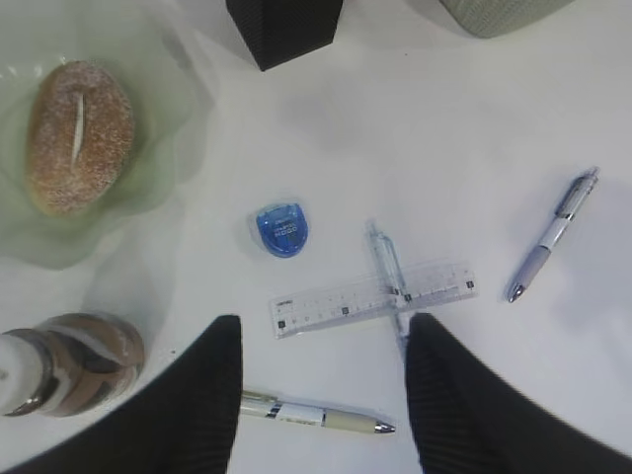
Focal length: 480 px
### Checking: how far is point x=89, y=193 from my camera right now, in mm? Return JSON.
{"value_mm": 340}

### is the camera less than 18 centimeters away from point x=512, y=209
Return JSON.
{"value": false}

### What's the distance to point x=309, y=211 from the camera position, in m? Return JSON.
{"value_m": 0.396}

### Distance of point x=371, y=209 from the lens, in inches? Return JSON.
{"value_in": 15.9}

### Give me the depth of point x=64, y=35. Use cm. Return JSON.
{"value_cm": 38.0}

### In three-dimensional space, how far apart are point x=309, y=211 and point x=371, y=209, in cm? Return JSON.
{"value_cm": 5.2}

